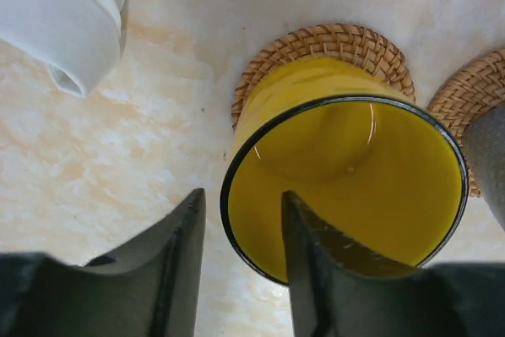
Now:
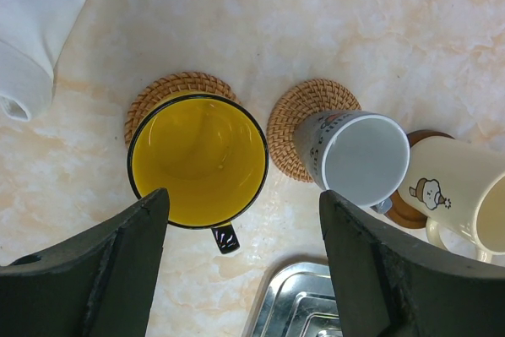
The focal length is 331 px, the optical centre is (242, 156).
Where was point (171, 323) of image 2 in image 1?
[249, 313]
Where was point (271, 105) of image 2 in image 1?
[441, 79]
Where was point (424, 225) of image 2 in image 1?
out of view
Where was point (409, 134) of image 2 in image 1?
out of view
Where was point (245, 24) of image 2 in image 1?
out of view
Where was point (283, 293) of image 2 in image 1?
hidden
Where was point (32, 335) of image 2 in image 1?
on the gripper
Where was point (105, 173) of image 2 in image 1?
[186, 153]
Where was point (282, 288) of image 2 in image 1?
hidden
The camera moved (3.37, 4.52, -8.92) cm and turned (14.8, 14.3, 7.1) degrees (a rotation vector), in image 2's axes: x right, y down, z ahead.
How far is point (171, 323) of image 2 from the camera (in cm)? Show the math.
Match in image 1: (249, 313)
Lens distortion: small
With the camera's turn undone = (249, 313) rotated by (-14.8, -14.3, -7.1) degrees = (188, 444)
Parallax in y = 444 - 323 = 121 px
Pixels from centre = 444 - 156 = 288 px
Depth = (focal length * move down - pixels from centre * move ahead) / parallax = (331 * 4.52 - 288 * (-8.92)) / 121 = (1496.12 - (-2568.96)) / 121 = 4065.08 / 121 = 33.6 cm
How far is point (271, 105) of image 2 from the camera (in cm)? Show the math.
Match in image 1: (441, 79)
Lens distortion: small
With the camera's turn undone = (441, 79) rotated by (-14.8, -14.3, -7.1) degrees = (333, 153)
Parallax in x = 333 - 271 = 62 px
Pixels from centre = 333 - 242 = 91 px
Depth = (focal length * move right - pixels from centre * move ahead) / parallax = (331 * 3.37 - 91 * (-8.92)) / 62 = (1115.47 - (-811.72)) / 62 = 1927.19 / 62 = 31.1 cm
